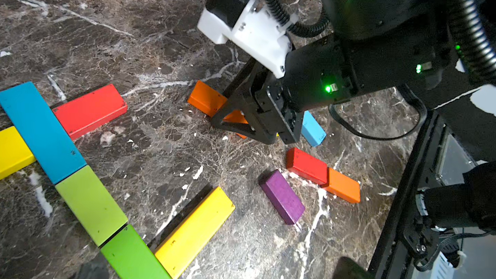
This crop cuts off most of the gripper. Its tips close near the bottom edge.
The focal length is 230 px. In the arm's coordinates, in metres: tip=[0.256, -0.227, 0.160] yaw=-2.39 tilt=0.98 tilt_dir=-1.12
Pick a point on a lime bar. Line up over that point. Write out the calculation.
Lime bar: pixel (91, 205)
Going straight down, the gripper lands at: (155, 261)
Gap right in the picture: about -0.060 m
Gap up in the picture: about 0.041 m
Picture right, in the arm's axes = (cos(yaw), sin(yaw)) = (cos(-2.39), sin(-2.39)) = (-0.731, -0.683)
Picture up, in the arm's axes = (-sin(yaw), cos(yaw)) = (0.683, -0.731)
Move = gap right * picture right + gap up * picture up = -0.060 * (-0.731, -0.683) + 0.041 * (0.683, -0.731) = (0.072, 0.011) m
Goal = tip + move = (0.256, -0.227) + (0.072, 0.011) = (0.328, -0.216) m
Distance to move = sqrt(0.072^2 + 0.011^2) = 0.073 m
Lined up before the move (within 0.02 m)? 0.073 >= 0.02, so no
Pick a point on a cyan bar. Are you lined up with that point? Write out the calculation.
Cyan bar: pixel (39, 132)
Going straight down, the gripper lands at: (155, 261)
Gap right in the picture: about -0.111 m
Gap up in the picture: about 0.096 m
Picture right, in the arm's axes = (cos(yaw), sin(yaw)) = (cos(-2.39), sin(-2.39)) = (-0.731, -0.683)
Picture up, in the arm's axes = (-sin(yaw), cos(yaw)) = (0.683, -0.731)
Move = gap right * picture right + gap up * picture up = -0.111 * (-0.731, -0.683) + 0.096 * (0.683, -0.731) = (0.147, 0.006) m
Goal = tip + move = (0.256, -0.227) + (0.147, 0.006) = (0.403, -0.221) m
Distance to move = sqrt(0.147^2 + 0.006^2) = 0.147 m
Lined up (within 0.02 m)? 0.147 >= 0.02, so no
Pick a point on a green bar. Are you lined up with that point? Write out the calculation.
Green bar: pixel (134, 265)
Going straight down, the gripper lands at: (155, 261)
Gap right in the picture: about -0.018 m
Gap up in the picture: about -0.002 m
Picture right, in the arm's axes = (cos(yaw), sin(yaw)) = (cos(-2.39), sin(-2.39)) = (-0.731, -0.683)
Picture up, in the arm's axes = (-sin(yaw), cos(yaw)) = (0.683, -0.731)
Move = gap right * picture right + gap up * picture up = -0.018 * (-0.731, -0.683) + (-0.002) * (0.683, -0.731) = (0.012, 0.014) m
Goal = tip + move = (0.256, -0.227) + (0.012, 0.014) = (0.268, -0.213) m
Distance to move = sqrt(0.012^2 + 0.014^2) = 0.018 m
Lined up (within 0.02 m)? 0.018 < 0.02, so yes
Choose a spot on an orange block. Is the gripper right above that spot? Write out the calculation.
Orange block: pixel (205, 99)
Going straight down, the gripper lands at: (155, 261)
Gap right in the picture: about 0.042 m
Gap up in the picture: about 0.170 m
Picture right, in the arm's axes = (cos(yaw), sin(yaw)) = (cos(-2.39), sin(-2.39)) = (-0.731, -0.683)
Picture up, in the arm's axes = (-sin(yaw), cos(yaw)) = (0.683, -0.731)
Move = gap right * picture right + gap up * picture up = 0.042 * (-0.731, -0.683) + 0.170 * (0.683, -0.731) = (0.085, -0.153) m
Goal = tip + move = (0.256, -0.227) + (0.085, -0.153) = (0.341, -0.380) m
Distance to move = sqrt(0.085^2 + (-0.153)^2) = 0.175 m
Lined up (within 0.02 m)? 0.175 >= 0.02, so no
